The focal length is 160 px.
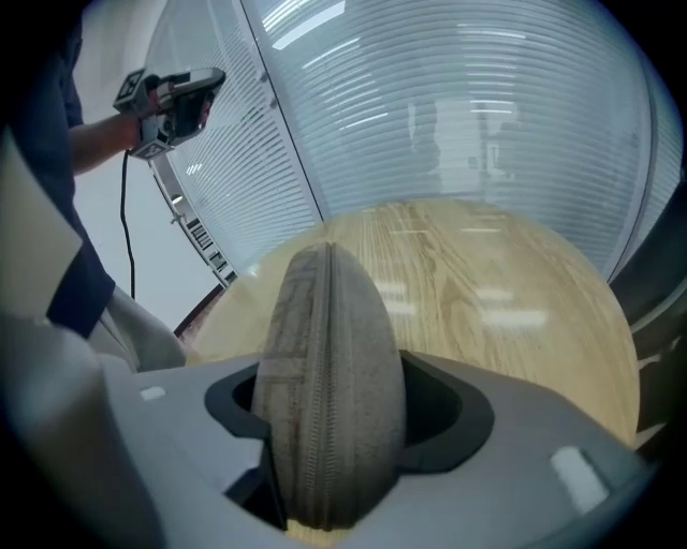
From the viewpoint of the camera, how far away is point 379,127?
31.2 centimetres

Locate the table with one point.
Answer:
(505, 290)

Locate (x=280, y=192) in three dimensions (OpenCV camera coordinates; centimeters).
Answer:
(-24.8, -31.2, 56.7)

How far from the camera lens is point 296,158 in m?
0.44

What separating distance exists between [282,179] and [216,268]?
7.080 feet

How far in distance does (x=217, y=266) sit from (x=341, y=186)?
2.33 metres

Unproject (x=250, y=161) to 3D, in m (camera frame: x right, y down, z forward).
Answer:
(-0.373, -0.442, 0.514)

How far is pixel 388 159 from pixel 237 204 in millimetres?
760

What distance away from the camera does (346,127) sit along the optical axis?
1.111 feet

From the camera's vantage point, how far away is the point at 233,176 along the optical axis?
23.66 inches

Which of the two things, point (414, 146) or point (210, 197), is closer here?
point (414, 146)

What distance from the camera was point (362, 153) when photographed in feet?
1.23

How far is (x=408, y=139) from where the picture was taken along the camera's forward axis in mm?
309

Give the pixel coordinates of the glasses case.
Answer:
[359, 344]

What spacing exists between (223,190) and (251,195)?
0.25 metres

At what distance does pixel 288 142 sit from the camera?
16.17 inches

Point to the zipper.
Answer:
(313, 429)

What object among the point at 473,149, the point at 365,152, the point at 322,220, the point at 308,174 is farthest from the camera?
the point at 322,220

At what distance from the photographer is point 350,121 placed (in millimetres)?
325
